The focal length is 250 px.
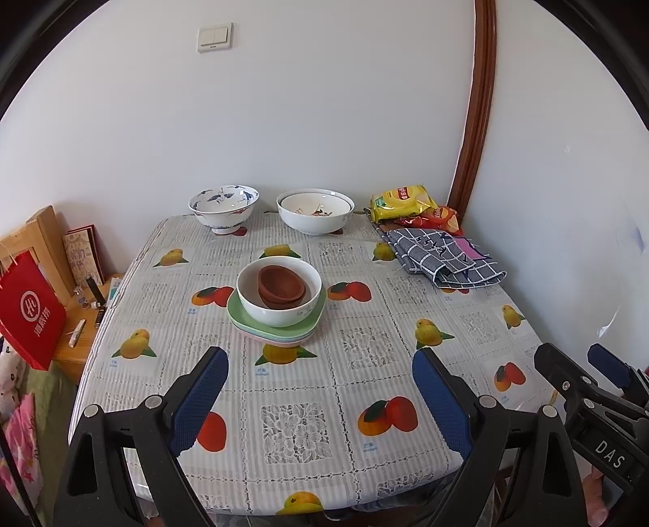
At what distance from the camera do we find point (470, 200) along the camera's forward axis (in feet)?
2.39

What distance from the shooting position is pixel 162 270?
0.45 meters

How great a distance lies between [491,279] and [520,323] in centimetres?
12.9

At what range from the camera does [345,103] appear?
1.811 ft

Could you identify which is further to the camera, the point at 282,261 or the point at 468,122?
the point at 468,122

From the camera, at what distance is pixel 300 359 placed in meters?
0.34

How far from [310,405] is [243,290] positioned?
18.0 centimetres

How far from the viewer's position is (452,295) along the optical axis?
1.559 ft

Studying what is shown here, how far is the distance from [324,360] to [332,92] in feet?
2.12

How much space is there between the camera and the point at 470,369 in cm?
33.6

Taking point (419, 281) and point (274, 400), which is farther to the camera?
point (419, 281)

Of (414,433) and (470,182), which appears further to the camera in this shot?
(470,182)

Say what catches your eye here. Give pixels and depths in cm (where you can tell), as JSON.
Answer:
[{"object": "red bag", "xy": [29, 307]}, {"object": "white bowl", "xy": [280, 307]}, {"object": "blue-and-white footed bowl", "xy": [223, 211]}, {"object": "table", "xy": [365, 405], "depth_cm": 29.2}, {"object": "folded checked cloth", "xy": [441, 257]}]

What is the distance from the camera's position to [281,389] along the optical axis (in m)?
0.30

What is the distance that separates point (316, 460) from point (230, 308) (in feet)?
0.77

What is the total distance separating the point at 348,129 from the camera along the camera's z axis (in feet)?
1.98

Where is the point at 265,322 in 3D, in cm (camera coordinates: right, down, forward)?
(-7.4, 5.3, 32.5)

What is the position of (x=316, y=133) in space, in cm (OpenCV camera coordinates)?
(-1.2, -40.7, 59.9)
